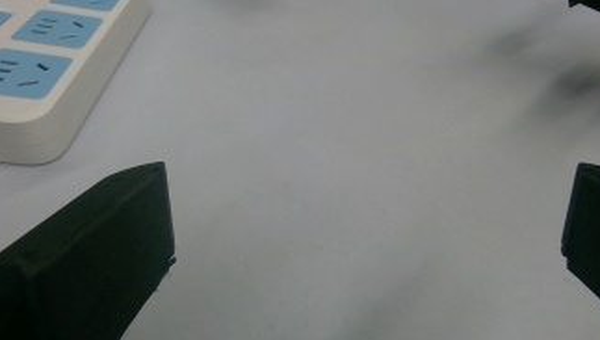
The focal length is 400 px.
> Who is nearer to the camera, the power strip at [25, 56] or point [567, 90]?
the power strip at [25, 56]
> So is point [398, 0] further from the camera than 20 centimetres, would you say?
yes
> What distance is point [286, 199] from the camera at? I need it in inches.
8.3 inches
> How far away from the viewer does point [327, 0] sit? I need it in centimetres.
36.6 centimetres
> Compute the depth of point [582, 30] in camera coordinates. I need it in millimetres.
421 millimetres
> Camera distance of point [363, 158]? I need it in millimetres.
238 millimetres
